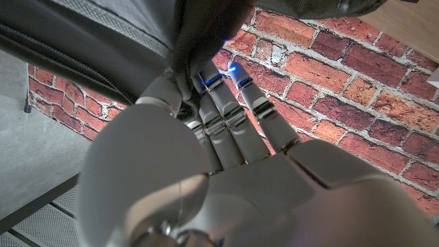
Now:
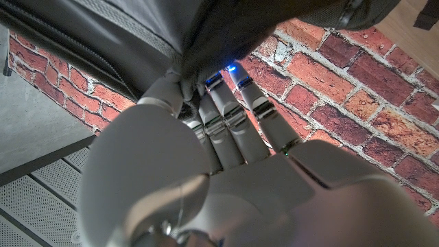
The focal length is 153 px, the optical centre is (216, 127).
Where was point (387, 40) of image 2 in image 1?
[374, 28]
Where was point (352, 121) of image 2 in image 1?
[354, 107]
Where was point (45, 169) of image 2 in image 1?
[65, 196]
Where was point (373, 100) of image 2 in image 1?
[370, 85]
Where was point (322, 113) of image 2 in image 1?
[323, 104]
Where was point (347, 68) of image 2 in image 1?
[340, 60]
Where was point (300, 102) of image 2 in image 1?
[300, 97]
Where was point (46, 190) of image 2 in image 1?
[68, 216]
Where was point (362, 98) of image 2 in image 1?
[359, 85]
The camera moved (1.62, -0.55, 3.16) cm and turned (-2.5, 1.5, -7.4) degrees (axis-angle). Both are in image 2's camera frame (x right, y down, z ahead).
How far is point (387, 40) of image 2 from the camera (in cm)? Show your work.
In image 1: (374, 28)
Lens distortion: small, but non-square pixels can throw off triangulation
Depth ≈ 38.1 cm
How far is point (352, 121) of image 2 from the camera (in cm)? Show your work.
In image 1: (354, 107)
Lens distortion: small
Without the rotation = (354, 107) rotated by (2.5, -1.5, 7.4) degrees = (349, 118)
Disparity in x = 349 − 352 = -3 px, too small to triangulate
Depth ≈ 45.9 cm
